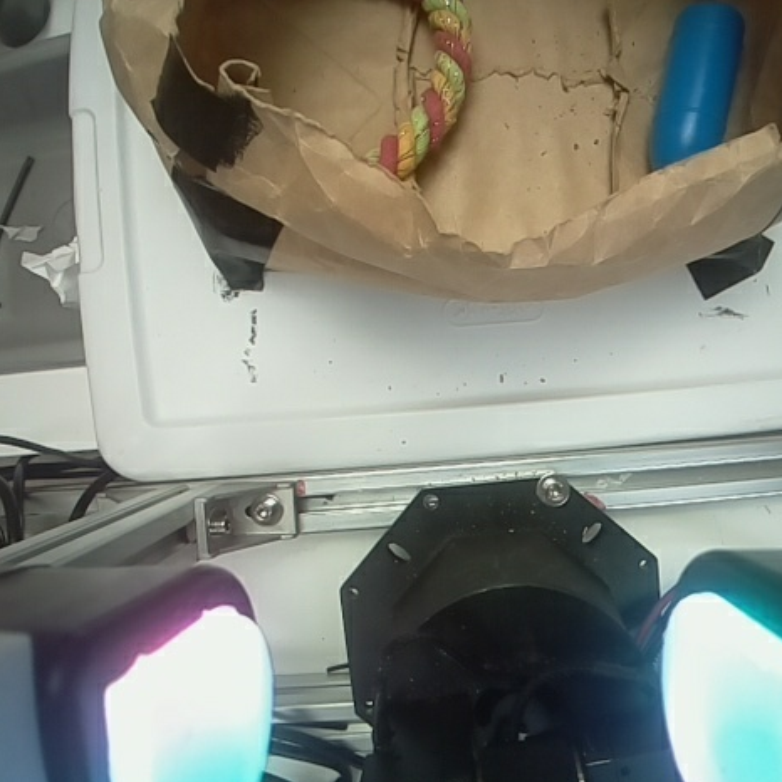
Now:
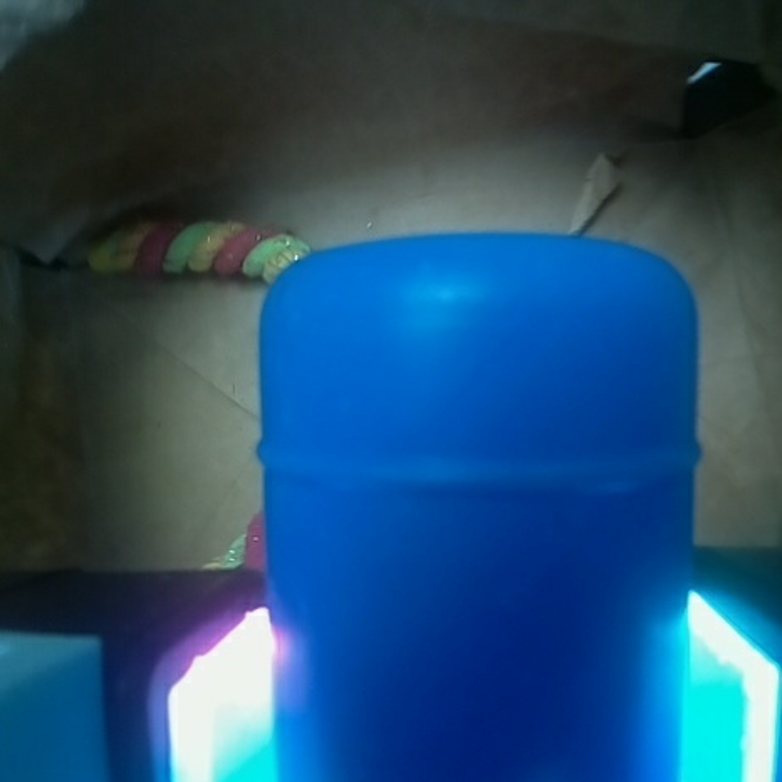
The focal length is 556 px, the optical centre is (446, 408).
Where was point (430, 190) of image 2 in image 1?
out of view
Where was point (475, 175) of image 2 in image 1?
out of view
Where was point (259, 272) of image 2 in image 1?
[438, 23]
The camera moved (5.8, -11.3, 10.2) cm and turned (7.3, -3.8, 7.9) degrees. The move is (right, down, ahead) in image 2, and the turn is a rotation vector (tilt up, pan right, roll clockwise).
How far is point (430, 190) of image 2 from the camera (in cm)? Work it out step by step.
In image 1: out of view, so can't triangulate
Depth ≈ 20.2 cm
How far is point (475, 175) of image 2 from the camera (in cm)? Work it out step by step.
In image 1: out of view, so can't triangulate
Depth ≈ 20.0 cm
